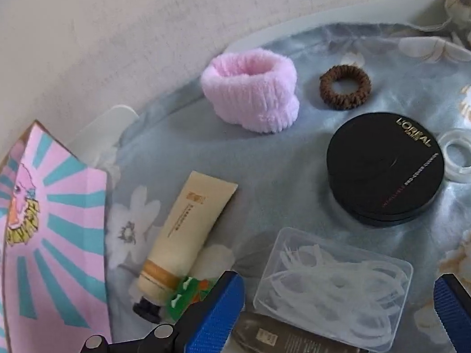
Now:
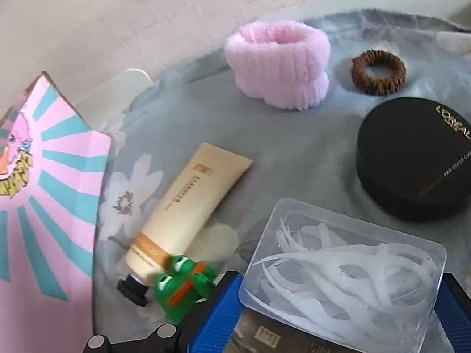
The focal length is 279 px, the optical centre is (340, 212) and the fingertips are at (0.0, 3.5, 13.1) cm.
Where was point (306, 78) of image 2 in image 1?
[277, 105]
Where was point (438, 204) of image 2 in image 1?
[404, 211]
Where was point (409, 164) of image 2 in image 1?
[374, 177]
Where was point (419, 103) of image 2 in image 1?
[381, 118]
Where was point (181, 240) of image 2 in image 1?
[184, 262]
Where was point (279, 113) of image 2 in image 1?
[256, 136]
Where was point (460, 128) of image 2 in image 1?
[420, 137]
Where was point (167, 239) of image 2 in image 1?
[171, 262]
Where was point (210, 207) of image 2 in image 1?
[206, 230]
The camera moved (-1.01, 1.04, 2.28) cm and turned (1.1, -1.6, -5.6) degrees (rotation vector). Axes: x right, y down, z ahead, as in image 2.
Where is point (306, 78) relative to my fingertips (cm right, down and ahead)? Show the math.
Same point in image 1: (277, 105)
Lens distortion: too large to triangulate
Depth by eye: about 17.3 cm
Right of the camera: about -2.3 cm
Down from the camera: about -9.1 cm
Offset = (right, down, depth) - fingertips = (-2.3, -9.1, 17.3) - (0.0, 3.5, 13.1) = (-2.3, -12.6, 4.2) cm
Would closing now pinch that exact spot? no
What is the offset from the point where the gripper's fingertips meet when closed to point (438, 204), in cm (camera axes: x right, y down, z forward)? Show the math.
Same point in image 1: (404, 211)
Lens distortion: too large to triangulate
Depth by eye: about 14.7 cm
Right of the camera: about 5.4 cm
Down from the camera: about -0.4 cm
Offset = (right, down, depth) - fingertips = (5.4, -0.4, 14.7) - (0.0, 3.5, 13.1) = (5.4, -3.9, 1.6) cm
Would closing now pinch that exact spot? no
